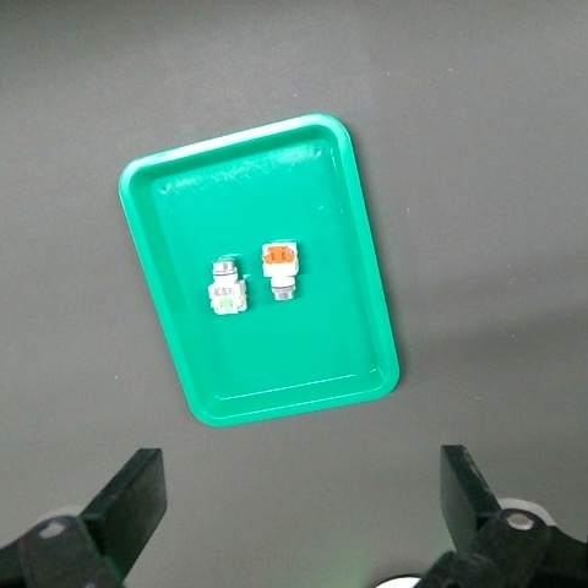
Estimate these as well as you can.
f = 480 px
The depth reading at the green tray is 54.8 centimeters.
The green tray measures 26.5 centimeters across.
